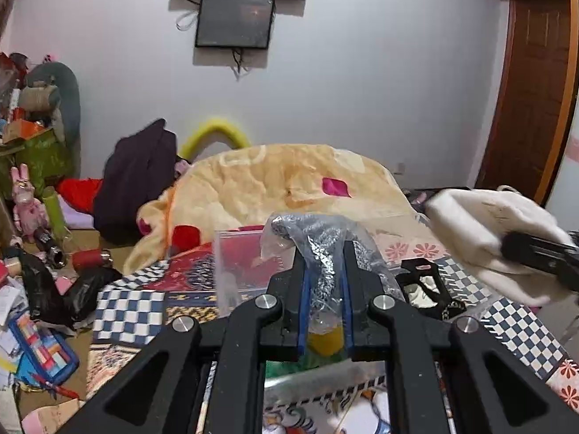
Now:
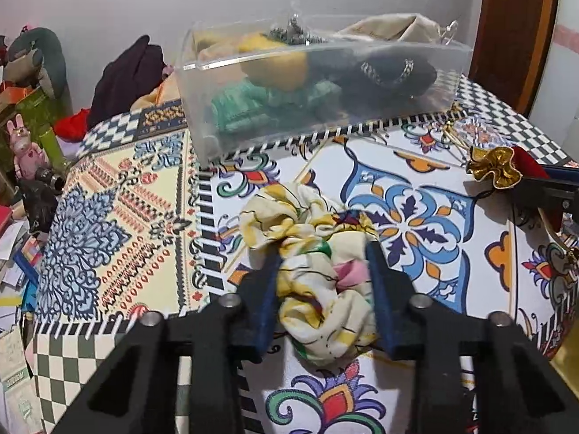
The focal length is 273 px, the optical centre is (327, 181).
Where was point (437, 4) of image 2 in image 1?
[452, 109]
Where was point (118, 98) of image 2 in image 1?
[129, 191]
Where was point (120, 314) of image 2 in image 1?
out of view
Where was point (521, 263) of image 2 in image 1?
out of view
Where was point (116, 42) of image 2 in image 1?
[133, 105]
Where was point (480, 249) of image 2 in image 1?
out of view
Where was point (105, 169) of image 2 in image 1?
hidden
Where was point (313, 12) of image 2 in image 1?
[332, 113]
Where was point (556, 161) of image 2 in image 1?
[551, 366]
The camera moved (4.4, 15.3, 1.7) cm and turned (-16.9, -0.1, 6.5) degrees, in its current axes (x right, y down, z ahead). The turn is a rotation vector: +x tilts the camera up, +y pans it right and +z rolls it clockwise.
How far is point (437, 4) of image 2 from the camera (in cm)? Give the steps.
Match in image 1: (452, 109)
Lens distortion: too large to triangulate
Estimated depth ≈ 164.4 cm
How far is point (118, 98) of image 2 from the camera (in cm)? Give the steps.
Match in image 1: (129, 191)
Lens distortion: too large to triangulate
Estimated depth ≈ 58.5 cm
